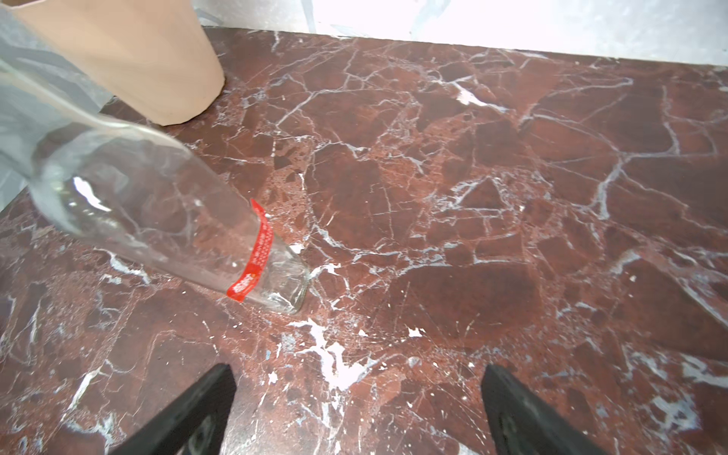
- Checking alignment with the label: does the arm go left or right?
- I'm going with left.
- What's the remaining forward stroke to the label in centimeters?
- 8.5 centimeters along the approach axis.
